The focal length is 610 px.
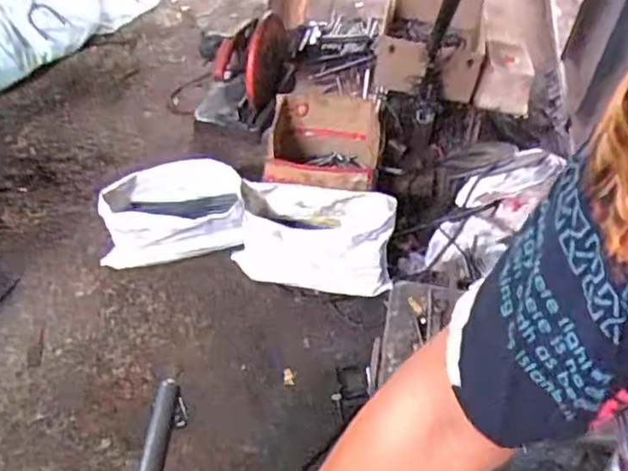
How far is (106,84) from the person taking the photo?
265.3cm

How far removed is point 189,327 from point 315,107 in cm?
74.1

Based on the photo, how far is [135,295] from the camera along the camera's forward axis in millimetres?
1744

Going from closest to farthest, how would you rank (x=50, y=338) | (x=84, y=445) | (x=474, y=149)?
(x=84, y=445), (x=50, y=338), (x=474, y=149)

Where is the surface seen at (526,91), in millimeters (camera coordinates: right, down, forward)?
(816, -553, 2334)

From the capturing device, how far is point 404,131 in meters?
2.06

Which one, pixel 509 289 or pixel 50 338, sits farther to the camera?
pixel 50 338

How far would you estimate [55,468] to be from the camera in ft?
4.45

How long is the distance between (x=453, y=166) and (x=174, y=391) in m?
1.67

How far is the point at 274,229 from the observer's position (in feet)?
5.10

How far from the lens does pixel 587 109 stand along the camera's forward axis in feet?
6.27

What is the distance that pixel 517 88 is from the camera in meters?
2.33

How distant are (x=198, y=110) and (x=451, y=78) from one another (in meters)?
0.97

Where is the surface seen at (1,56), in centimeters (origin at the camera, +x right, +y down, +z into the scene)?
(-132.1, -75.5, 256.0)

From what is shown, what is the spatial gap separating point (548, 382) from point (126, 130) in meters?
2.30

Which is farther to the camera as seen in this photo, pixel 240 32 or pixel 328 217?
pixel 240 32

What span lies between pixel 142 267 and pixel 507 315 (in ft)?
5.35

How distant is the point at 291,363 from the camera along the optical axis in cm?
155.6

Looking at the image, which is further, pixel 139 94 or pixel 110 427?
pixel 139 94

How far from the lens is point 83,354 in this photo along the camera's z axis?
62.75 inches

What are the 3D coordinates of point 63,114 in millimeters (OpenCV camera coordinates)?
(-1014, -489, 2454)

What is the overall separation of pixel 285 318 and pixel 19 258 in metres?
0.80

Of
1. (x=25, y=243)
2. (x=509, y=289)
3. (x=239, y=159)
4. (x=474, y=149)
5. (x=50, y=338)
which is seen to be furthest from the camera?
(x=239, y=159)
